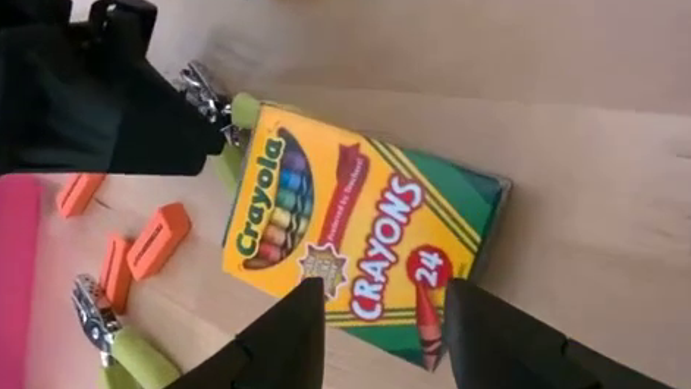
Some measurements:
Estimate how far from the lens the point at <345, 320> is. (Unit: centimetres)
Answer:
The depth is 17.5 centimetres.
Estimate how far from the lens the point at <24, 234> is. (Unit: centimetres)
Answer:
The depth is 41.3 centimetres.
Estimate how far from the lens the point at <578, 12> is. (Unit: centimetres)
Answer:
The depth is 16.6 centimetres.
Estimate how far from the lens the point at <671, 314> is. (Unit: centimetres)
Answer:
The depth is 14.5 centimetres.
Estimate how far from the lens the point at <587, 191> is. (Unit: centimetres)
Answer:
The depth is 16.1 centimetres.
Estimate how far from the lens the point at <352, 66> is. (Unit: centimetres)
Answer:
The depth is 22.3 centimetres.
